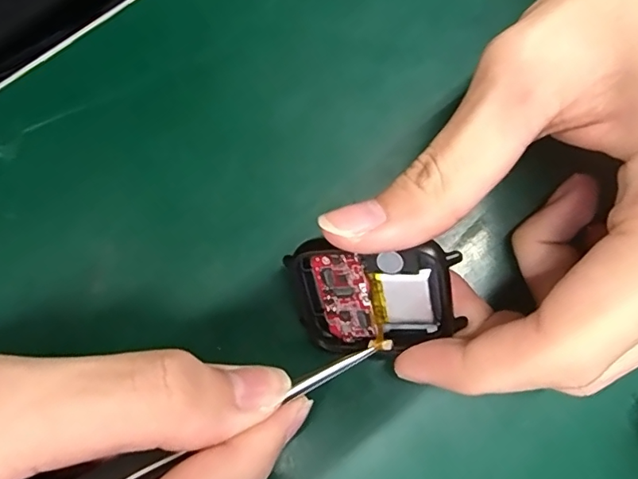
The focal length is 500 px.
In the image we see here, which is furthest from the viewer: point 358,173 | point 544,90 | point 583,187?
point 358,173

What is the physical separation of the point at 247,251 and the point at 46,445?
0.07 meters

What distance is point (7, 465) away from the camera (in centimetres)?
10.6

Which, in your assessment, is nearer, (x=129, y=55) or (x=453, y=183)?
(x=453, y=183)

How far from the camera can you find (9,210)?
0.564 feet

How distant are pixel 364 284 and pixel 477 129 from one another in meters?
0.05

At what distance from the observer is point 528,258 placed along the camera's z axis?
0.473 ft

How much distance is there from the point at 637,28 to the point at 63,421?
0.15 m

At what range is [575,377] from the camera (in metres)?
0.10

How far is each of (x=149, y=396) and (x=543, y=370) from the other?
8.6 cm

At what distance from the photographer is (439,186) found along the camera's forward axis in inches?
4.71

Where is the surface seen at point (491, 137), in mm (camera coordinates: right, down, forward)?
(42, -25, 118)

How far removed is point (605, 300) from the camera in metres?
0.10

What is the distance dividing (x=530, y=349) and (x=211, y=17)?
150 mm

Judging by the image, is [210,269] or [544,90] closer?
[544,90]

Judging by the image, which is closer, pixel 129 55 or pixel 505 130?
pixel 505 130

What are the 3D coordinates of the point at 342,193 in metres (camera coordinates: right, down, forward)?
(0.008, -0.015, 0.162)

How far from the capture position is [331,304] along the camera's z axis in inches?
5.80

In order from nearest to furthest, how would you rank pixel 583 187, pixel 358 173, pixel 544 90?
pixel 544 90
pixel 583 187
pixel 358 173

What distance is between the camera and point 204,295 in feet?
0.54

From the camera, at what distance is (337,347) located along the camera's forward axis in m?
0.15

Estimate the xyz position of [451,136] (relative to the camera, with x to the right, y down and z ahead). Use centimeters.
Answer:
(3.3, -2.6, 12.0)

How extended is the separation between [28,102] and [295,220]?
10.0cm
